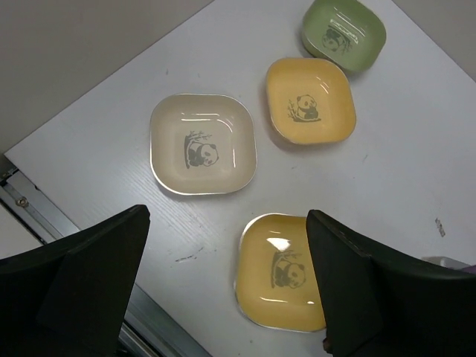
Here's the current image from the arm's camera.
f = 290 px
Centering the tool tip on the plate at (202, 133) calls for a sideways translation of 0.048 meters to the left.
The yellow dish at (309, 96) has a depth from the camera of 0.485 meters.
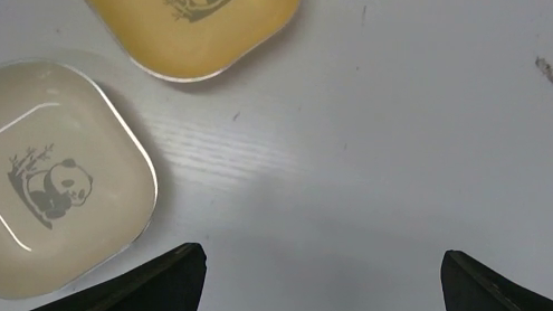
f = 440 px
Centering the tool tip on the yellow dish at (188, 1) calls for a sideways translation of 0.111 meters to the left.
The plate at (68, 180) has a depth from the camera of 0.322 meters.
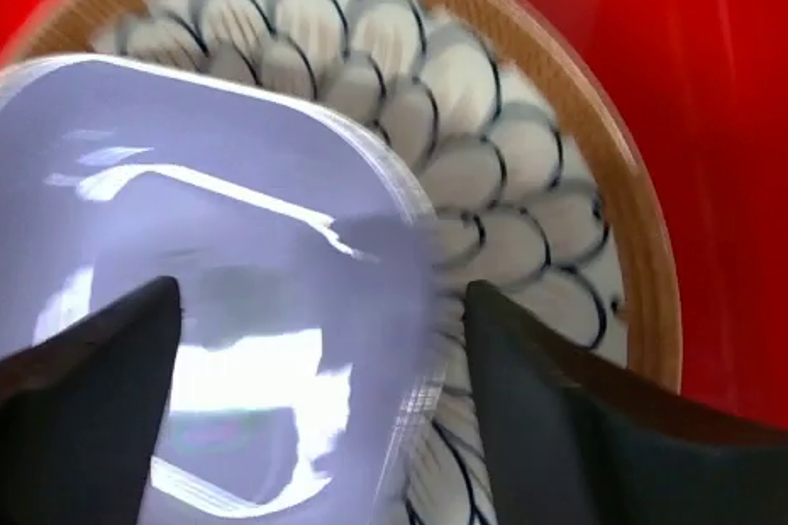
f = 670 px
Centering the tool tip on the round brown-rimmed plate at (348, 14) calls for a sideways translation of 0.006 meters to the right.
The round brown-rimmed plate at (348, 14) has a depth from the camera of 0.167 meters.
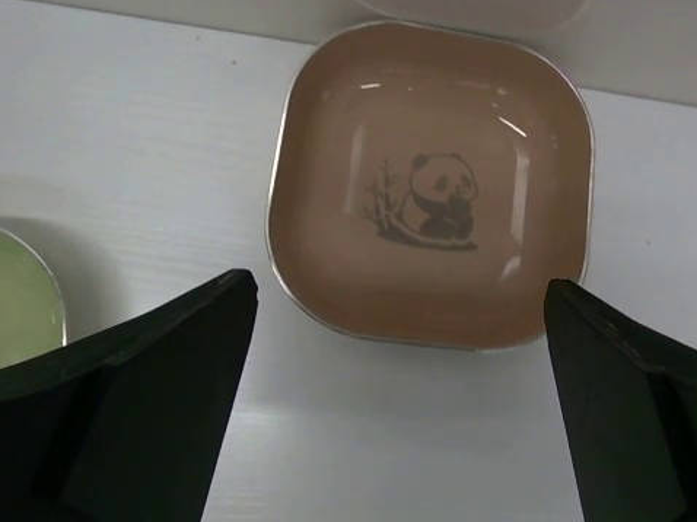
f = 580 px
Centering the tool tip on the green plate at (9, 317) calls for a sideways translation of 0.165 meters to the left.
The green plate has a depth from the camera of 0.235 meters.
